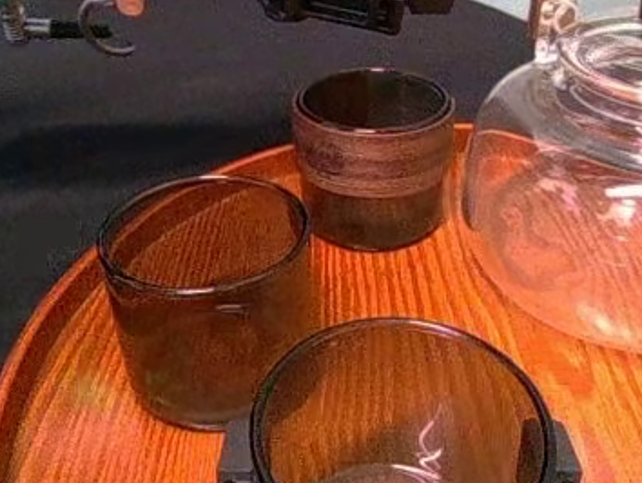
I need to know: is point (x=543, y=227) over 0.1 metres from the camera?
Yes
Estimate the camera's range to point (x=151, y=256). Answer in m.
0.256 metres
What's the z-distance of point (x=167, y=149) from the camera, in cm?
42.2 centimetres
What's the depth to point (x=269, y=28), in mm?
600 millimetres
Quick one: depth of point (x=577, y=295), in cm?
24.8 centimetres
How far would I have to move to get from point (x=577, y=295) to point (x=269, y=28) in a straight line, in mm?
425 millimetres
